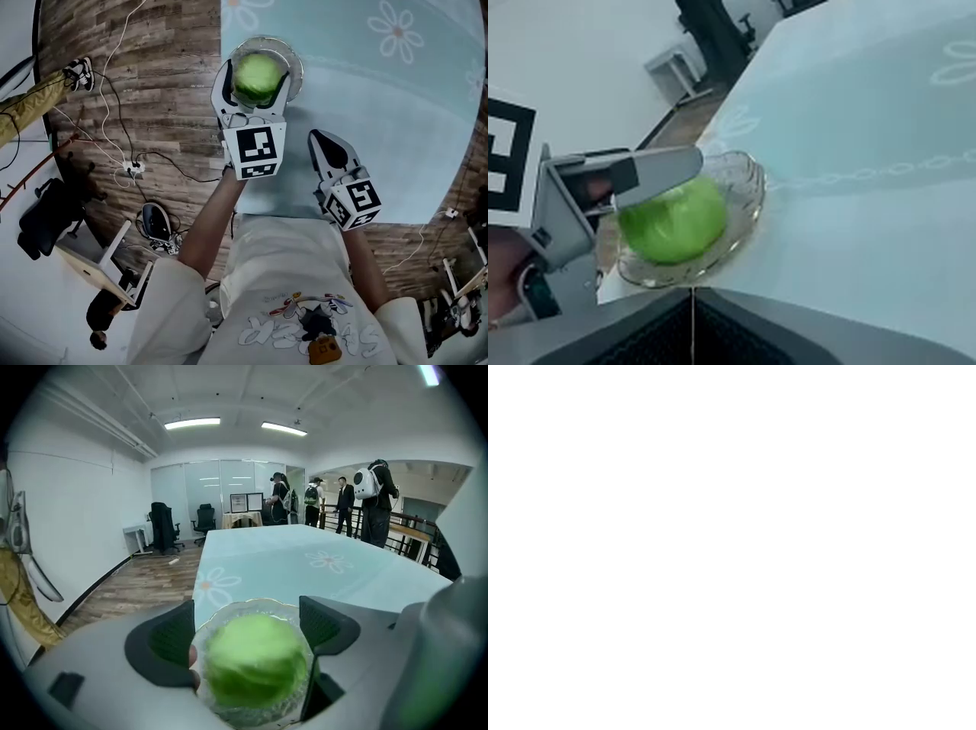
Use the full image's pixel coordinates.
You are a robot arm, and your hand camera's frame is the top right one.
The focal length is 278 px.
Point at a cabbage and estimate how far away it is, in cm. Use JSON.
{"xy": [670, 219], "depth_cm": 20.4}
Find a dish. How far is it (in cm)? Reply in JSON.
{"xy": [746, 178], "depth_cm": 25.3}
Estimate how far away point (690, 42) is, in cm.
317.2
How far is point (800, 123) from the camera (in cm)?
30.5
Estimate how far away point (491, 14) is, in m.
2.060
